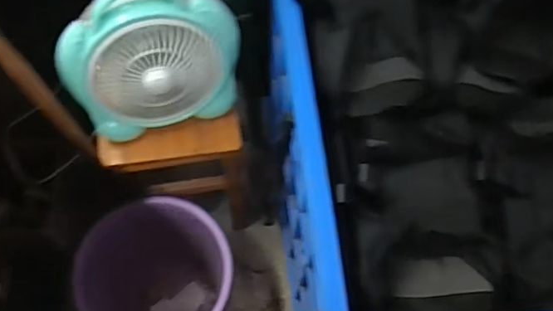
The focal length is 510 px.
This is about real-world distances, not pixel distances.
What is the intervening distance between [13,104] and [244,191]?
51.9cm

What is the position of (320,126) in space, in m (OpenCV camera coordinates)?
(0.053, -0.035, 0.634)

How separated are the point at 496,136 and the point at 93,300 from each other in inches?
26.64

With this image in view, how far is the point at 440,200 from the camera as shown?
0.661 meters

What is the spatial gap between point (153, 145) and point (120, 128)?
0.184 ft

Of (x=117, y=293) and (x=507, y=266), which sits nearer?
(x=507, y=266)

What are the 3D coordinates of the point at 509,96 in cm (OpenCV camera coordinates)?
(30.9, -7.7, 70.3)

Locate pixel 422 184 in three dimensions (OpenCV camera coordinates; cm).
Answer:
(18.9, 3.9, 67.3)

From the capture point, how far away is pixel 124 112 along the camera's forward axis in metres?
0.750

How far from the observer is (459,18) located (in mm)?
724

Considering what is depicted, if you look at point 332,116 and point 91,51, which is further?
point 332,116

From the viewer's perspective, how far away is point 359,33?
692 millimetres

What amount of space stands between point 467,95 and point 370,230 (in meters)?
0.229

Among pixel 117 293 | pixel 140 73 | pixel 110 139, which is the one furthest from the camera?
pixel 117 293

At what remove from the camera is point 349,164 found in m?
0.676

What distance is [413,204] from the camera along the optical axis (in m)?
0.672

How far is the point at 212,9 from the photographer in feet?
2.196

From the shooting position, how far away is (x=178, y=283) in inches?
43.98

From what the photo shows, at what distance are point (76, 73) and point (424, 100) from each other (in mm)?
456

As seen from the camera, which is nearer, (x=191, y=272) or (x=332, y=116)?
(x=332, y=116)

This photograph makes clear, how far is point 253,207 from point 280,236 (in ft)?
0.293

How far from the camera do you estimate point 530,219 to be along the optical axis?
24.56 inches

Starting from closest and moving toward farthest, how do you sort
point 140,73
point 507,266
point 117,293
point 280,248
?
point 507,266
point 140,73
point 117,293
point 280,248
